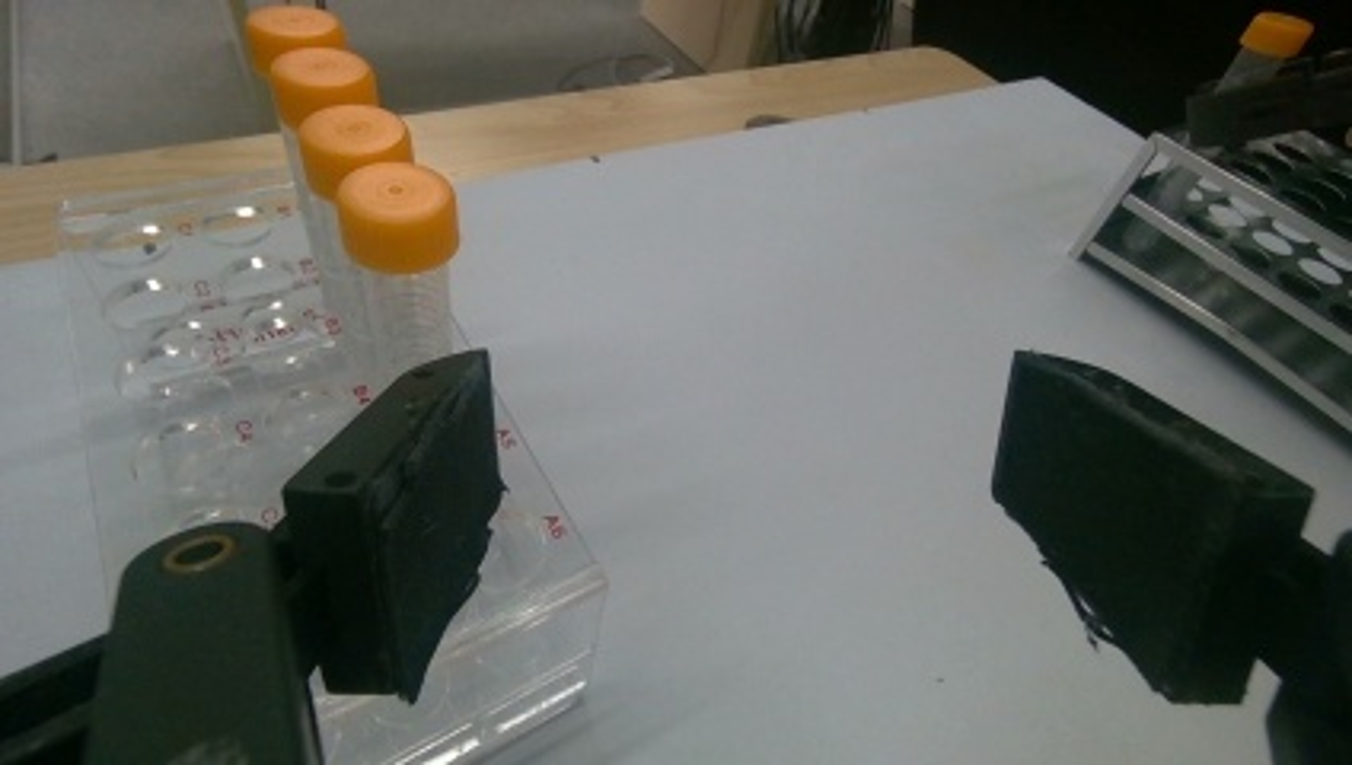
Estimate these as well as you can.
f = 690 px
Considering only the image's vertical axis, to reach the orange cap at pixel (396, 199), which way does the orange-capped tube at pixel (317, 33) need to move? down
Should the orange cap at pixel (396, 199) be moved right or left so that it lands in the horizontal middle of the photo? right
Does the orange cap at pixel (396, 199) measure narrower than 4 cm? yes
